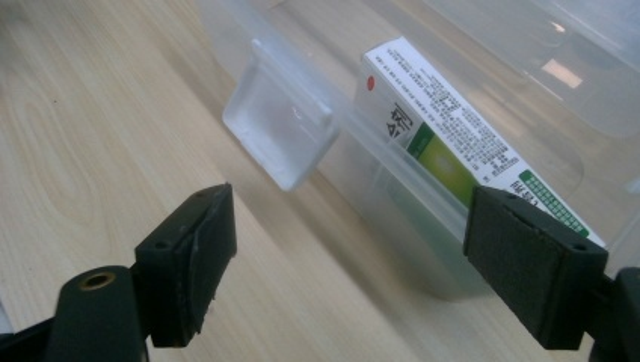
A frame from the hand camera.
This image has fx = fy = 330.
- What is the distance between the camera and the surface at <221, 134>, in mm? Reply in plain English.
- The depth of the surface at <221, 134> is 261 mm.
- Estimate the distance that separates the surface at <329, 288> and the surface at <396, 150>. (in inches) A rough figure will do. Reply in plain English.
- The straight-line distance between the surface at <329, 288> and the surface at <396, 150> is 4 in.
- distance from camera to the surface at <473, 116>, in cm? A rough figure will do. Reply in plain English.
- The z-distance from the camera to the surface at <473, 116> is 16 cm.
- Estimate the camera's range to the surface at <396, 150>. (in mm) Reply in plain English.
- The z-distance from the camera to the surface at <396, 150> is 151 mm.
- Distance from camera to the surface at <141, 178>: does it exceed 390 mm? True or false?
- false
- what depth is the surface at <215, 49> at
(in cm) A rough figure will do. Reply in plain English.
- The depth of the surface at <215, 49> is 29 cm.
